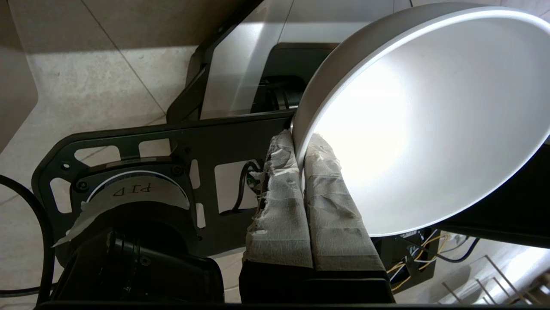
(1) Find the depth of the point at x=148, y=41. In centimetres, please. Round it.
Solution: 60 centimetres
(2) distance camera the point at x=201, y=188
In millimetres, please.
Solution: 301 millimetres
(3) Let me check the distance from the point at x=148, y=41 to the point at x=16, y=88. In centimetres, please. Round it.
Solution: 25 centimetres
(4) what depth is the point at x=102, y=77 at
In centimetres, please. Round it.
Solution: 60 centimetres
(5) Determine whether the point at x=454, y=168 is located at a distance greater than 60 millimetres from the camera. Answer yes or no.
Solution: yes
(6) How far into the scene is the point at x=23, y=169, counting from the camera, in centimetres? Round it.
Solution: 64 centimetres
